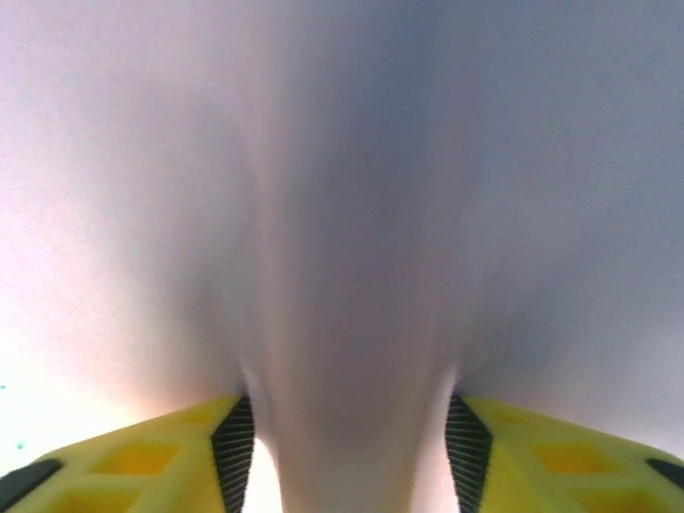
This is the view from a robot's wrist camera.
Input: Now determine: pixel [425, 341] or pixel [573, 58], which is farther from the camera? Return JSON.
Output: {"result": "pixel [425, 341]"}
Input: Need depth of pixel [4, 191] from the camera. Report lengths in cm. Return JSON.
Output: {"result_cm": 7.2}
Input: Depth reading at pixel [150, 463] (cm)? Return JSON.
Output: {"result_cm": 7.1}
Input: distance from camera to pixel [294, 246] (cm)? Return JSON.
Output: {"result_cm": 7.6}
